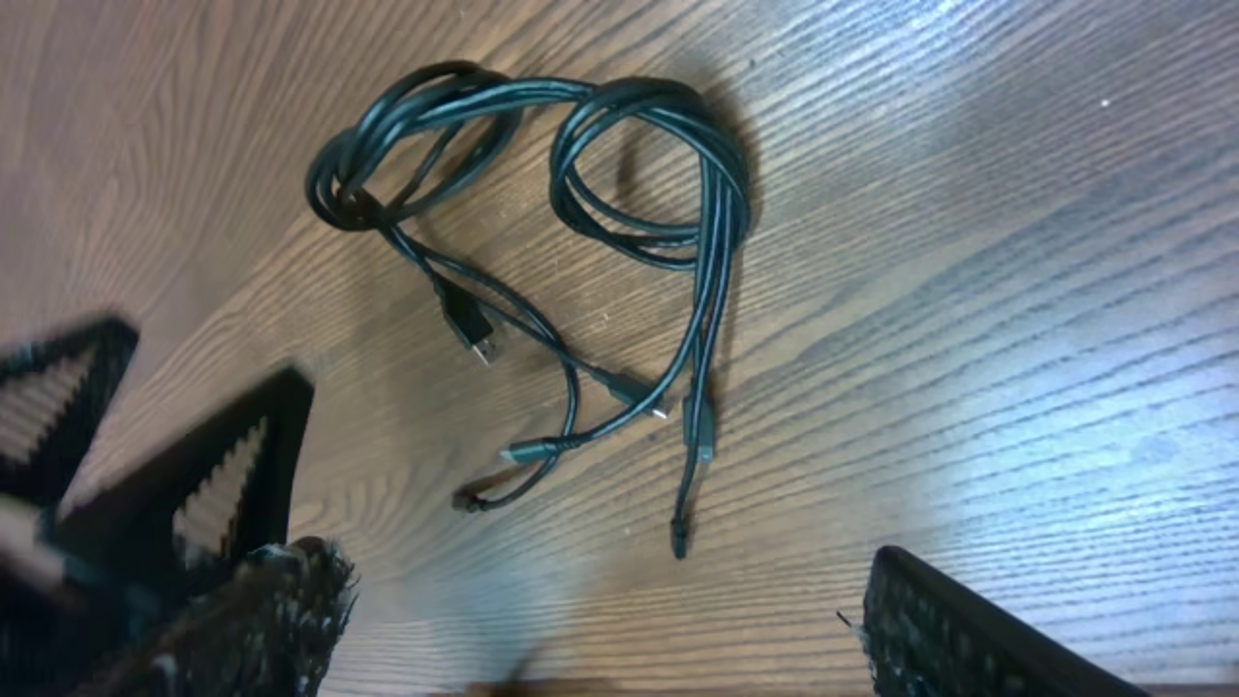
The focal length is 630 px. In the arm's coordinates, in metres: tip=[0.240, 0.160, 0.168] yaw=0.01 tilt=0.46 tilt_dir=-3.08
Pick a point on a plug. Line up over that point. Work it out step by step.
Plug: pixel (467, 320)
Going straight down, the gripper lands at: (824, 255)
Offset right in the picture ≈ -0.173 m
Offset up in the picture ≈ -0.059 m
Picture right, in the arm's axes = (cos(yaw), sin(yaw)) = (cos(0.01), sin(0.01)) = (1.000, 0.010)
Picture up, in the arm's axes = (-sin(yaw), cos(yaw)) = (-0.010, 1.000)
Move = offset right × picture right + offset up × picture up = -0.173 × (1.000, 0.010) + (-0.059) × (-0.010, 1.000) = (-0.172, -0.061) m
Target = tip + move = (0.240, 0.160) + (-0.172, -0.061) = (0.068, 0.099) m
Distance to move = √((-0.172)² + (-0.061)²) = 0.182 m
Lined up to begin with (within 0.02 m)? 0.182 ≥ 0.02, so no
